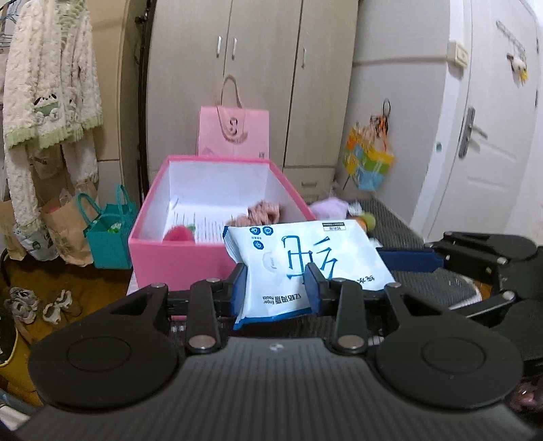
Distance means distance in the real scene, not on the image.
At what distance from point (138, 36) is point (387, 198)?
1562 millimetres

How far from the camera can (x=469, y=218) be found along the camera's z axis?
1.009m

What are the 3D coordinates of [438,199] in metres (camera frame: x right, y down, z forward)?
(0.692, -0.043, 0.908)

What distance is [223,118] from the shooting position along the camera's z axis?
1.053 m

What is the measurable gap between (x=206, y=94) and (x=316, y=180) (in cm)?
79.2

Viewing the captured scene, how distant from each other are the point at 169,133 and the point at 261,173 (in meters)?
0.779

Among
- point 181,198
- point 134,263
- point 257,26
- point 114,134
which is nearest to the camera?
point 134,263

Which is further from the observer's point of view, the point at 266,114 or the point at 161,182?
the point at 266,114

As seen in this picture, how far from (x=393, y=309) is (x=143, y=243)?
0.681 feet

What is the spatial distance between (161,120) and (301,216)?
0.978 metres

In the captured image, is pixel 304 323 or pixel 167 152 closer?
pixel 304 323

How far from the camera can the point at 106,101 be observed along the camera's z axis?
3.167 ft

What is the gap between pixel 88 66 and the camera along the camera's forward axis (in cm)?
74.5

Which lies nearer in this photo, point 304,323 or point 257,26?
point 304,323

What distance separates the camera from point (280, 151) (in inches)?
51.52

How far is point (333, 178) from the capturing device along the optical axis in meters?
1.516

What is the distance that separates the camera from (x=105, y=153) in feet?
3.545

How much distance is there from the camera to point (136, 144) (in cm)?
128.8

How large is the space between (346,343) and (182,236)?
30.4 centimetres

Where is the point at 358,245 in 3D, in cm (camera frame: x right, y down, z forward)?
(6.4, 2.7, 18.3)

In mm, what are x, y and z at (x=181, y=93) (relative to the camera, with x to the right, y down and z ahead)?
(-418, -525, 1005)

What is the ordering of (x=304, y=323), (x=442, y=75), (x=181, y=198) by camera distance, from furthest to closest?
1. (x=442, y=75)
2. (x=181, y=198)
3. (x=304, y=323)

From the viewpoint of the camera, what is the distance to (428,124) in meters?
0.808
